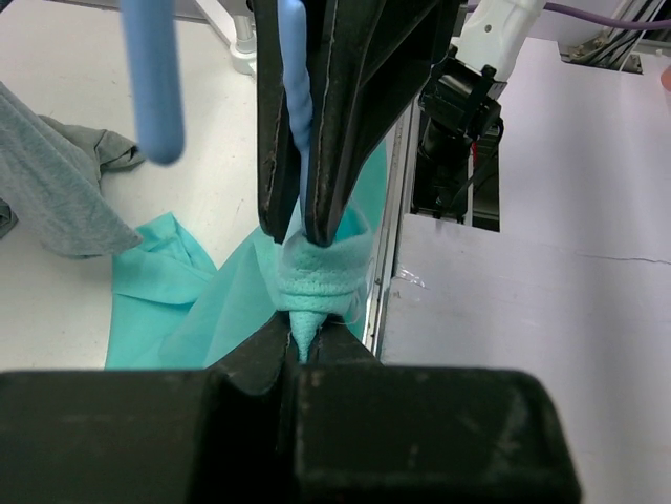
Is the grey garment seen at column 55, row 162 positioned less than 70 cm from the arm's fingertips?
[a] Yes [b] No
[a]
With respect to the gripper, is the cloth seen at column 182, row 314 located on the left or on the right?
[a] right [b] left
[b]
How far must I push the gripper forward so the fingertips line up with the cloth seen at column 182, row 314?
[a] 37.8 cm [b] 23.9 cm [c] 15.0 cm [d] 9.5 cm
[c]
